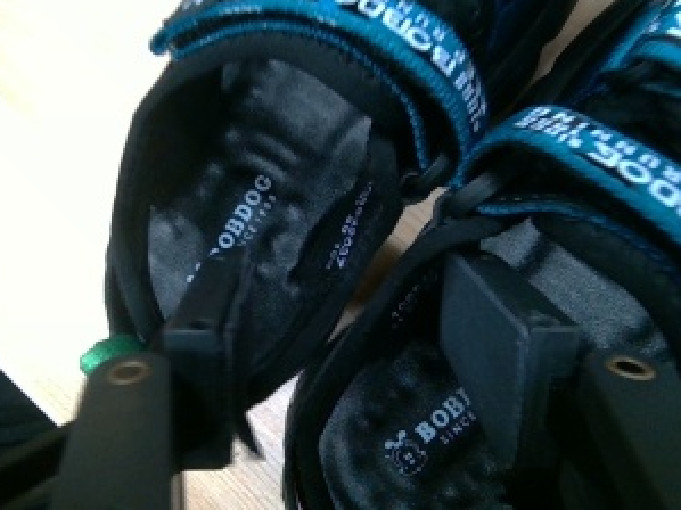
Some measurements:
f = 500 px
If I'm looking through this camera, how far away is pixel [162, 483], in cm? 4.7 centimeters
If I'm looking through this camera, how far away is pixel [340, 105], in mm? 138 millimeters
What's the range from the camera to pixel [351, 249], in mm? 93 millimeters
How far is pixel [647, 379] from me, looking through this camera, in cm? 6.6 centimeters
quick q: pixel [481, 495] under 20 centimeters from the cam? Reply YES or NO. YES
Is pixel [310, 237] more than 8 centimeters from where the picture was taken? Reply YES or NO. YES
